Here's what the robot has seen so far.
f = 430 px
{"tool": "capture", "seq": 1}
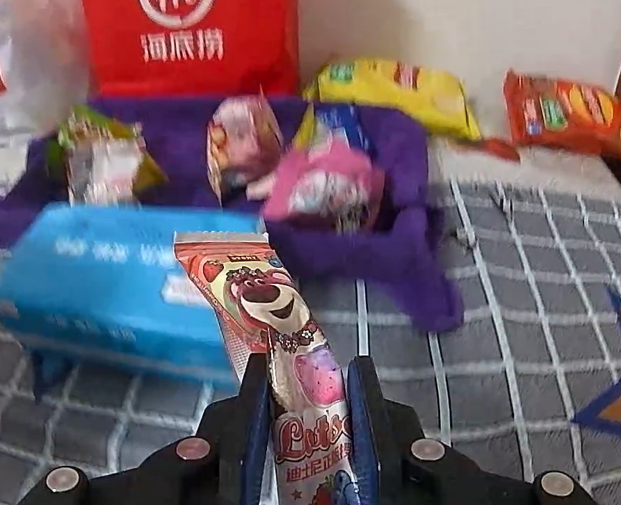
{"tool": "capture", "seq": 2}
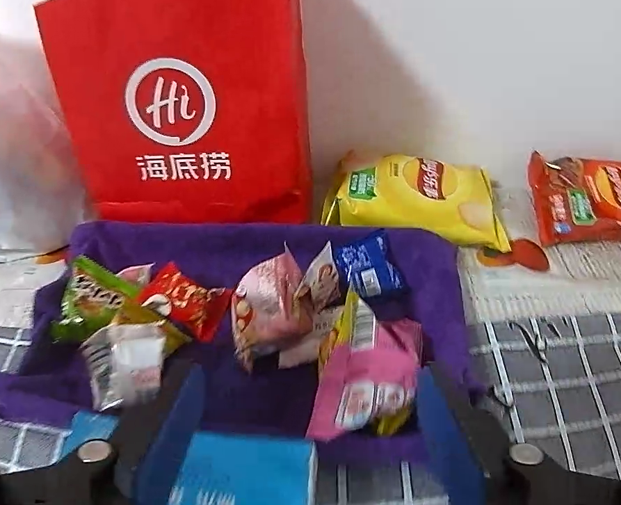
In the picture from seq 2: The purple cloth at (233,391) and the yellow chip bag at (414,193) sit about 257 mm from each other.
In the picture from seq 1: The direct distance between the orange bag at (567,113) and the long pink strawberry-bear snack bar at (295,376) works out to 488 mm.
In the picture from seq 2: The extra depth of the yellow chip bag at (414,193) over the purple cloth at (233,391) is 119 mm.
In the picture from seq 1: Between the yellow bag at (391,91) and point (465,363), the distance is 308 mm.
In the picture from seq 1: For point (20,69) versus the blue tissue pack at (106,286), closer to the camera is the blue tissue pack at (106,286).
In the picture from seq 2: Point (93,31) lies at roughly 292 mm from the camera.
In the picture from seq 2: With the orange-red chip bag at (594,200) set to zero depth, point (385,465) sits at -154 mm.
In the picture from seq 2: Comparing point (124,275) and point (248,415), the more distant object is point (124,275).
